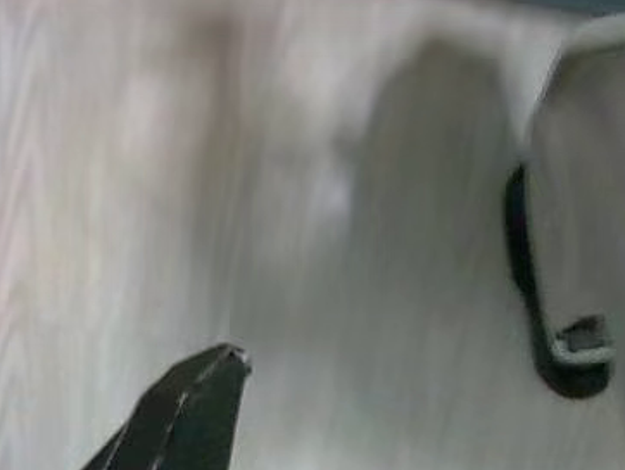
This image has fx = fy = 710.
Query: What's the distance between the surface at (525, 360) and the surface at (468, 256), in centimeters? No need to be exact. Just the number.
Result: 9
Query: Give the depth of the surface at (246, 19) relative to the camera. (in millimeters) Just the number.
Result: 509
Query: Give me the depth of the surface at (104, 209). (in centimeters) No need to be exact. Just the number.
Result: 54
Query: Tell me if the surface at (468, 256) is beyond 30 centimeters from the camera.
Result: Yep
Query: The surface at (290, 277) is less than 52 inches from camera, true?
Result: Yep
